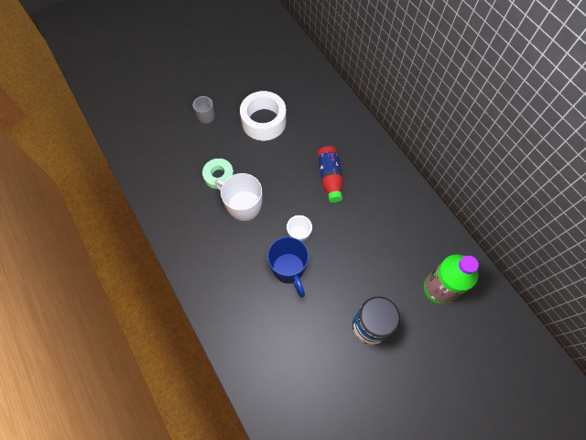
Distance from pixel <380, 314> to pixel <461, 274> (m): 0.161
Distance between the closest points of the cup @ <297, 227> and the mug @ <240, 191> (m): 0.071
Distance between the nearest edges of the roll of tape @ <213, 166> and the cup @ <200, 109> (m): 0.114
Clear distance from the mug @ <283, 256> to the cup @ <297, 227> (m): 0.017
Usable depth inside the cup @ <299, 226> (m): 0.040
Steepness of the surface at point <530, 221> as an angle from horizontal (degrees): 90
